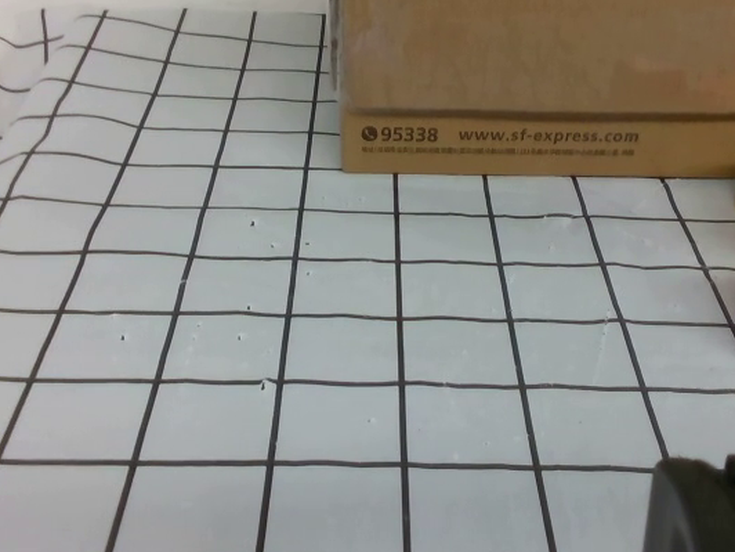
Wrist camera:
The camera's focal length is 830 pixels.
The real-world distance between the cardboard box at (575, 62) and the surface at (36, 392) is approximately 0.292 m.
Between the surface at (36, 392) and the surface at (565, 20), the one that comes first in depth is the surface at (36, 392).
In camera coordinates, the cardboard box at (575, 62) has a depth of 0.421 m.
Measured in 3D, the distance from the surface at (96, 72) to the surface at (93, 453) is 0.327 m.
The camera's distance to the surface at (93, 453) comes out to 0.309 m.
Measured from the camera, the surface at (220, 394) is 0.334 m away.
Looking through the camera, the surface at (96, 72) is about 0.559 m away.
